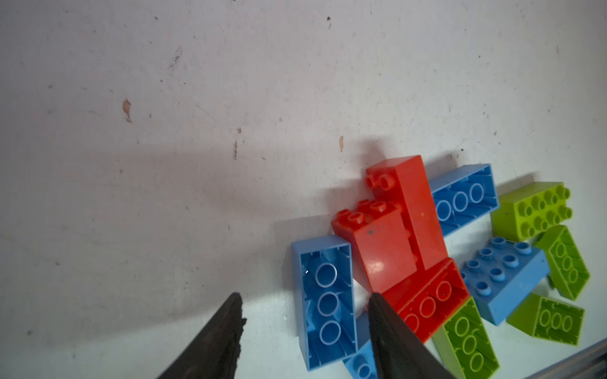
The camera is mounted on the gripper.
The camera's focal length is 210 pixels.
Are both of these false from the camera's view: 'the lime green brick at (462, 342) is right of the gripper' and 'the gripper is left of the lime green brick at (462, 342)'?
no
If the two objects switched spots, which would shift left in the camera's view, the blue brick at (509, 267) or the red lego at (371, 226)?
the blue brick
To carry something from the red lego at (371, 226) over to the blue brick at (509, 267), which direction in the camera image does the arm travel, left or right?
right
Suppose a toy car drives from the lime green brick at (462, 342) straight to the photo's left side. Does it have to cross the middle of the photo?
yes
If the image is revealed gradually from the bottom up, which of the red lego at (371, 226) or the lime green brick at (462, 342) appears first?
the lime green brick
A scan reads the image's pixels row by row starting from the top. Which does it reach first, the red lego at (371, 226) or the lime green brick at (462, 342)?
the red lego
